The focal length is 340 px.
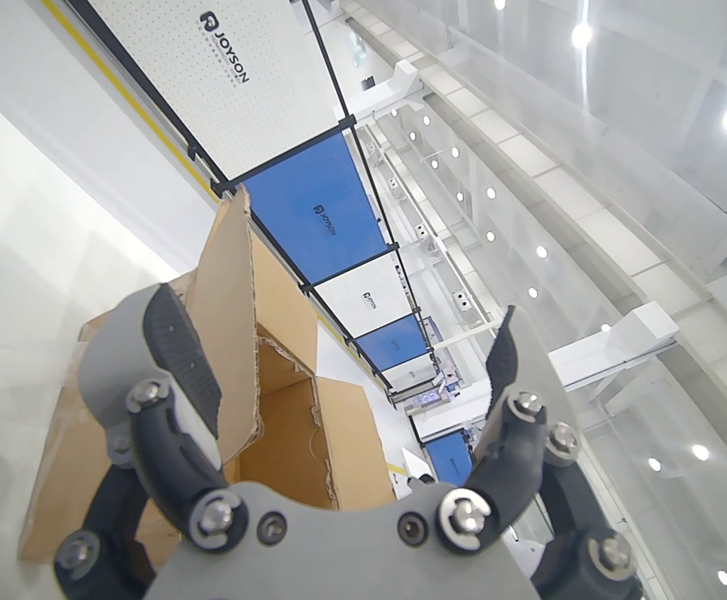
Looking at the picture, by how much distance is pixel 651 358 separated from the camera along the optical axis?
6.82m

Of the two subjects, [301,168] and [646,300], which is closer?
[301,168]

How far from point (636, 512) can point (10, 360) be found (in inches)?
429.43

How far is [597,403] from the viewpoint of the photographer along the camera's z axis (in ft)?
28.40

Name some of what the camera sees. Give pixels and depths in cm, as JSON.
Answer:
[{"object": "box", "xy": [285, 357], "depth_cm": 51.3}]

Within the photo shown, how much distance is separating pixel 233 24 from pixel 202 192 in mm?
1000

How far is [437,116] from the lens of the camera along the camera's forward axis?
35.095 feet

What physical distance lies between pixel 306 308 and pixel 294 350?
0.10m

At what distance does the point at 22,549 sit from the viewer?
0.22 m

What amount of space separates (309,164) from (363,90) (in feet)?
32.33

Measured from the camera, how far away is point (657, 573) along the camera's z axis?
702.5 centimetres

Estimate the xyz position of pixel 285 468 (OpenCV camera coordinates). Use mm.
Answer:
(-119, 259, 506)

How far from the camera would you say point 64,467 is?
0.26 meters

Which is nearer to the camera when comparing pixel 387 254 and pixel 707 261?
pixel 387 254

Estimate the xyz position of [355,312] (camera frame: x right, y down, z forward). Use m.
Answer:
(-0.099, 0.150, 4.161)

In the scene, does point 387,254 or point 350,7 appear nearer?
point 387,254

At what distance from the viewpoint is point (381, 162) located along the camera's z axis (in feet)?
35.76

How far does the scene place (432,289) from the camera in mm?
9946
